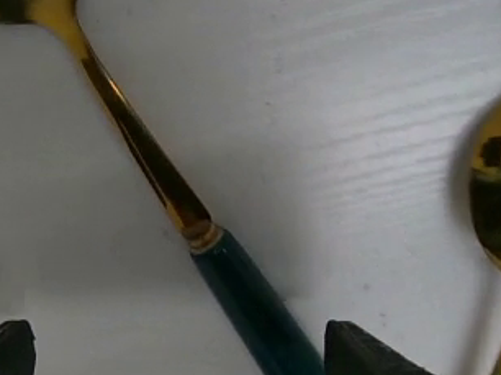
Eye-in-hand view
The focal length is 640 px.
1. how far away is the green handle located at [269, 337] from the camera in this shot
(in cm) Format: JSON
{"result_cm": 15.4}
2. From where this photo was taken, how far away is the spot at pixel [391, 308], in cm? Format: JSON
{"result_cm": 16.4}
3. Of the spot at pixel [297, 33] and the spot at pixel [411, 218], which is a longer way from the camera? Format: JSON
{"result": "spot at pixel [411, 218]"}
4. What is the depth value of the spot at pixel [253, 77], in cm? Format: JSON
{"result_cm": 13.4}
